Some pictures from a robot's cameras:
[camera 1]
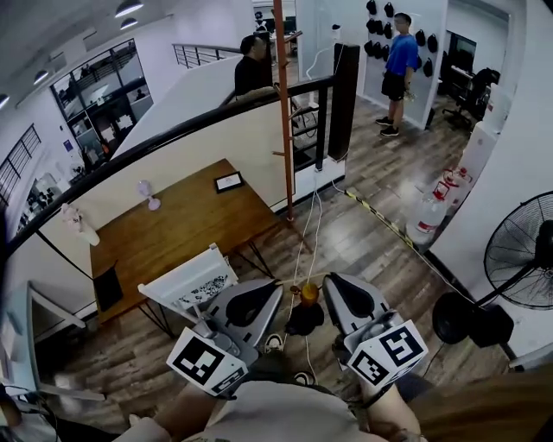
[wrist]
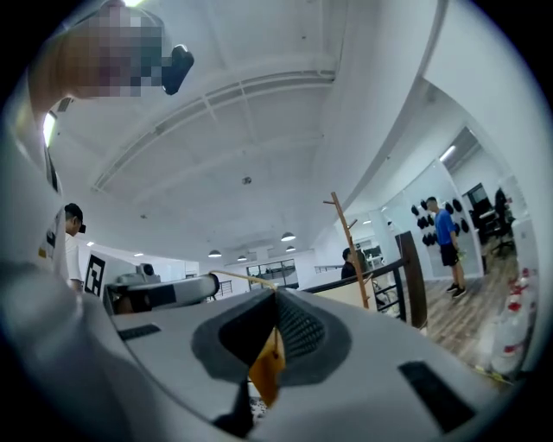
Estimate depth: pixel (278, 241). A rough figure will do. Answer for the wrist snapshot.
6.7 metres
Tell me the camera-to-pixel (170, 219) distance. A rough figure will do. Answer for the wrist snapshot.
4.0 metres
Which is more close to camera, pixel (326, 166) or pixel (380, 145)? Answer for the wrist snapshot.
Pixel (380, 145)
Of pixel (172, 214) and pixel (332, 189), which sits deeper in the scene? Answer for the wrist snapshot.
Pixel (172, 214)
